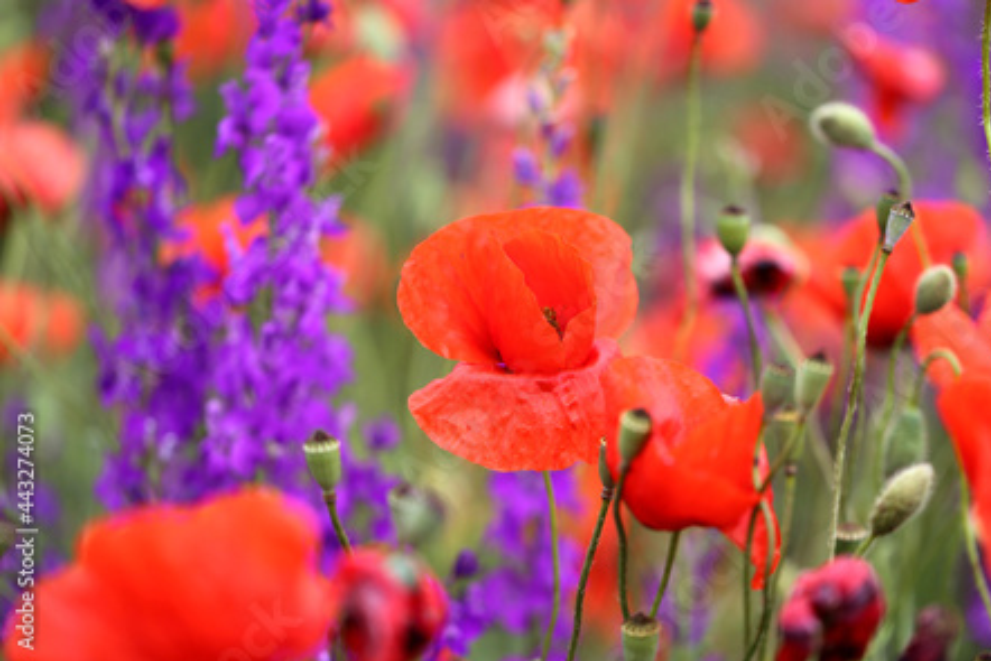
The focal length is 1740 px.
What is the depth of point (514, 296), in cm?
42.2
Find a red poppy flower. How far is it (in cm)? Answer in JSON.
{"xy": [519, 332], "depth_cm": 42.8}
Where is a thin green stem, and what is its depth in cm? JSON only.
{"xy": [853, 395], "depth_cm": 43.3}
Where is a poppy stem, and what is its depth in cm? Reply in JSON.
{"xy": [689, 198], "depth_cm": 57.4}
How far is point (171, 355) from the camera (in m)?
0.557
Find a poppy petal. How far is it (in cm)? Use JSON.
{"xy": [516, 413], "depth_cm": 42.8}
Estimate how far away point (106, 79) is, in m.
0.561
